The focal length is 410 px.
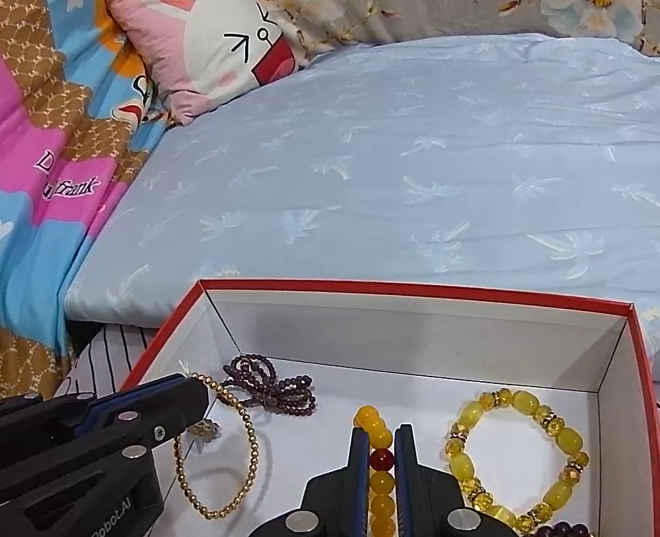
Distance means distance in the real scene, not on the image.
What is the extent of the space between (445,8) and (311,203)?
71.7cm

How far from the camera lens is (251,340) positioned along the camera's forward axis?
9.77 inches

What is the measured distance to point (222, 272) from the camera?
0.927 feet

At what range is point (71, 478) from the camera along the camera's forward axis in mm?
72

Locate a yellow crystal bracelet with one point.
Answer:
(513,459)

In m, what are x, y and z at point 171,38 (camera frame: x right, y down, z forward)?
(-0.309, -0.446, 0.652)

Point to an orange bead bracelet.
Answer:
(381, 491)

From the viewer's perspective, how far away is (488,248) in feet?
0.79

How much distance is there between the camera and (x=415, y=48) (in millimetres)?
773

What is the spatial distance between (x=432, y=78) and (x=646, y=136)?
13.54 inches

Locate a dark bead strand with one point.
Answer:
[560, 532]

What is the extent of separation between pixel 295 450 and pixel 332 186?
21.9 cm

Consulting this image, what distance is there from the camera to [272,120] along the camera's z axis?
0.55m

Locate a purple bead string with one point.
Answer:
(268,389)

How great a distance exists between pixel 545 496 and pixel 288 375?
6.23 inches

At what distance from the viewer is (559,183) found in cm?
28.5

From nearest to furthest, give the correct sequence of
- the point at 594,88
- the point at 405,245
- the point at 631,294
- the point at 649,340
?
1. the point at 649,340
2. the point at 631,294
3. the point at 405,245
4. the point at 594,88

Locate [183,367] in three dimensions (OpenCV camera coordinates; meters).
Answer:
(-0.084, 0.053, 0.219)

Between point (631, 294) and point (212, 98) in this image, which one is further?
point (212, 98)

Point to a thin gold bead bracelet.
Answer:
[248, 459]

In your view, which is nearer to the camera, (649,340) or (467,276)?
(649,340)

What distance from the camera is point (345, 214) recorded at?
1.000 feet
